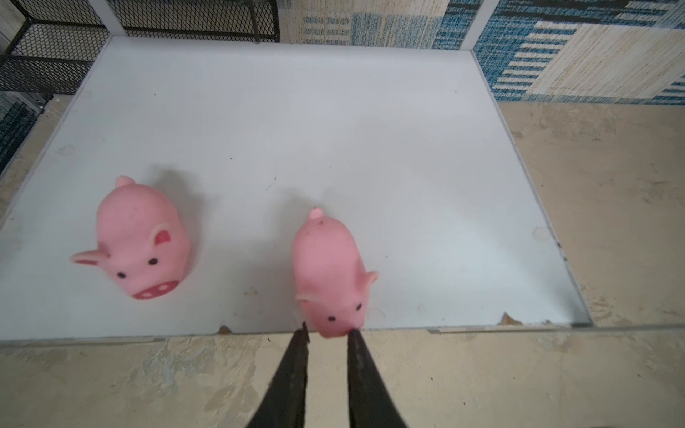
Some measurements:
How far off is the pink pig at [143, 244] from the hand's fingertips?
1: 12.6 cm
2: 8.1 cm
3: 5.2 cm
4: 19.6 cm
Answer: 2
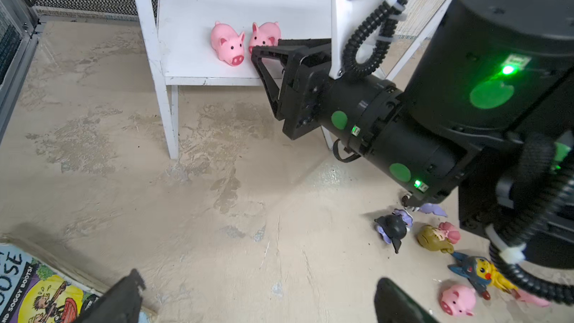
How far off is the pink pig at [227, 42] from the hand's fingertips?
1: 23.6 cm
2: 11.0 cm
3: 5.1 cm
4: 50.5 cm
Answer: 1
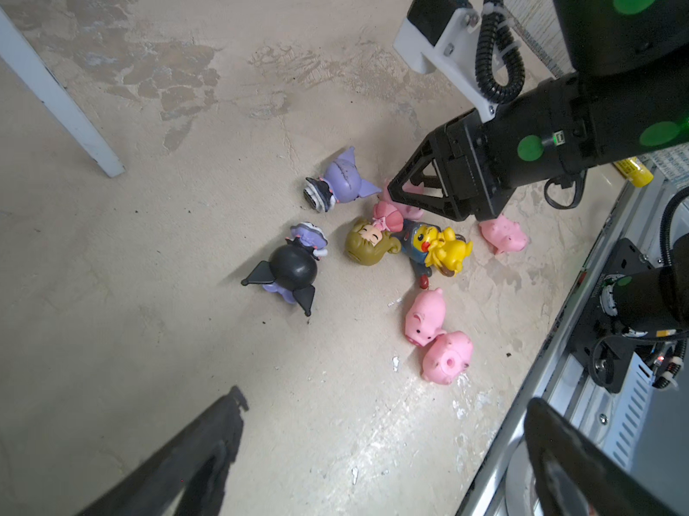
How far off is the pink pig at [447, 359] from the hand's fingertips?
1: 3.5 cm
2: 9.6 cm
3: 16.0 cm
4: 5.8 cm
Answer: 3
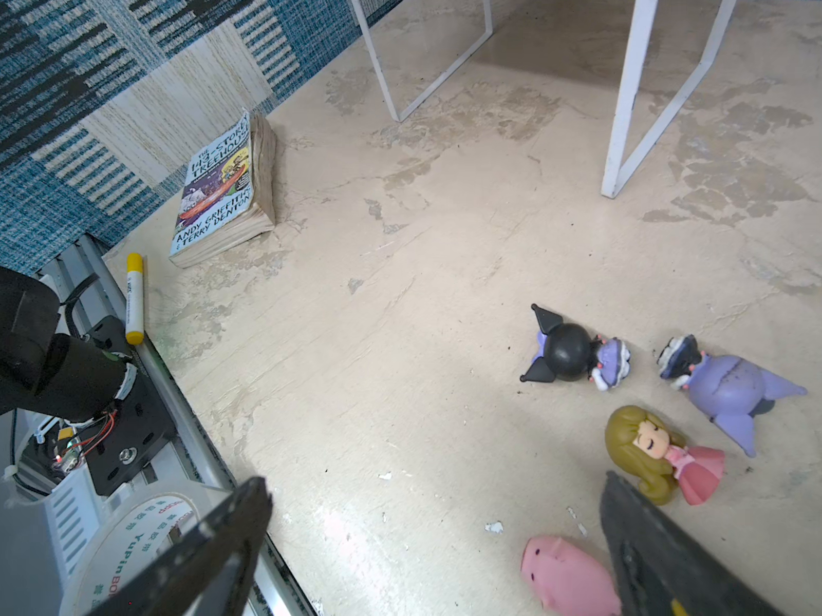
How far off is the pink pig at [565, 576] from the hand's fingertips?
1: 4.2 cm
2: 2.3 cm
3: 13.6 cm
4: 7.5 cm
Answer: 3
